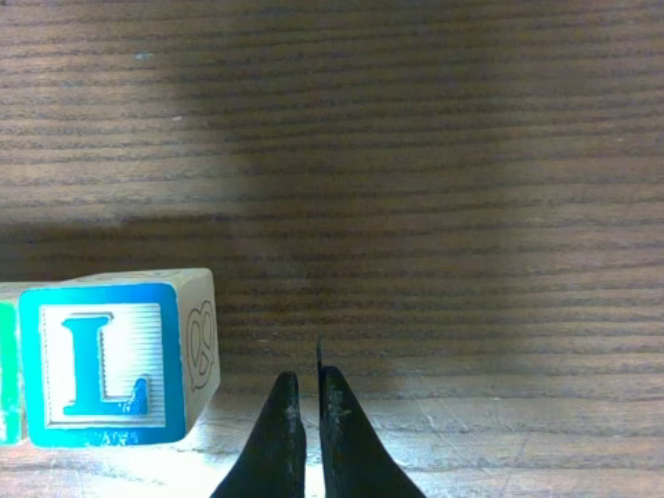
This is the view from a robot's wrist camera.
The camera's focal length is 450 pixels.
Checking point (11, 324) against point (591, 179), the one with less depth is point (11, 324).
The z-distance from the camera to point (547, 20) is 0.11 m.
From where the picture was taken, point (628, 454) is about 0.11 m away.
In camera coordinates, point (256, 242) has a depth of 0.11 m.
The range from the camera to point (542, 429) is 0.11 m.
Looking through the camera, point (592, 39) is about 0.11 m away.
